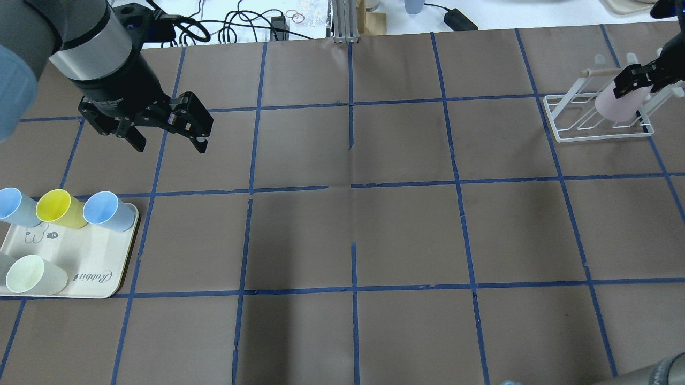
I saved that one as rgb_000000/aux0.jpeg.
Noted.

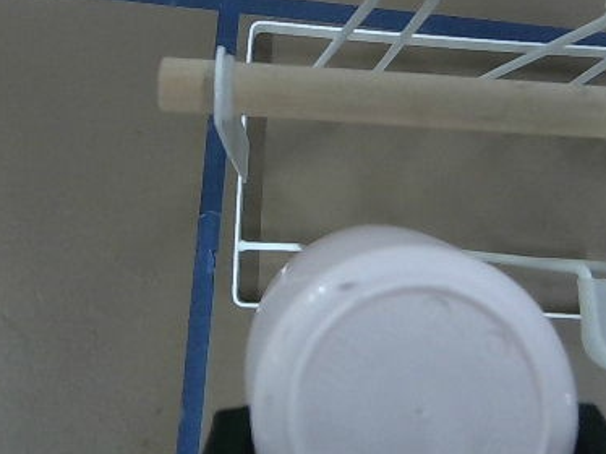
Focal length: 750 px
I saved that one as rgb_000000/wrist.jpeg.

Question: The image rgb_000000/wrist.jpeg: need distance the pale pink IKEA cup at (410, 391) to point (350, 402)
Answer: 11 millimeters.

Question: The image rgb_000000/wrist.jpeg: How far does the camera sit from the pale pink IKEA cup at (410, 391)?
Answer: 138 millimeters.

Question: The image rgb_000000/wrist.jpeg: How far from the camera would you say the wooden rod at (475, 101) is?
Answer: 183 millimeters.

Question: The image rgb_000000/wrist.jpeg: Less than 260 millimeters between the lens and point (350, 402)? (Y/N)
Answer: Y.

